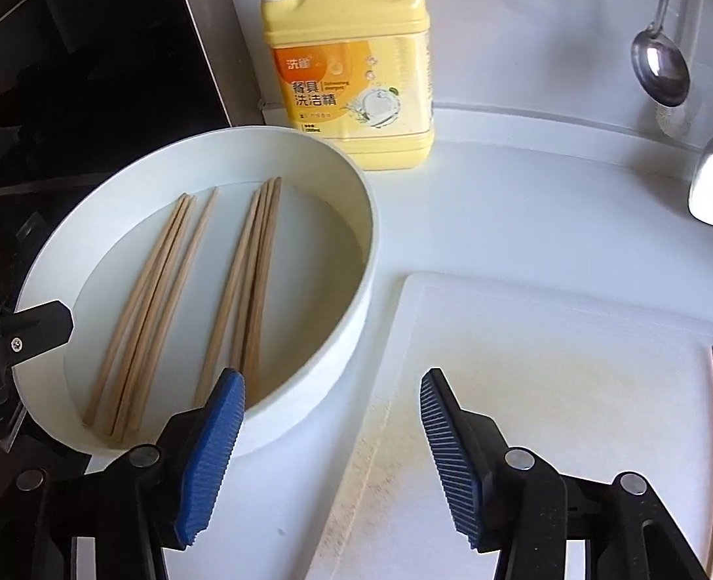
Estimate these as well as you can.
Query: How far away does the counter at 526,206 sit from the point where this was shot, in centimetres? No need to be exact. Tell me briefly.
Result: Estimated at 34 cm.
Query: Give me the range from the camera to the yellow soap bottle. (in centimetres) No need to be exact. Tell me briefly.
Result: It's 29 cm away.
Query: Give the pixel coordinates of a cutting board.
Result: 526,364
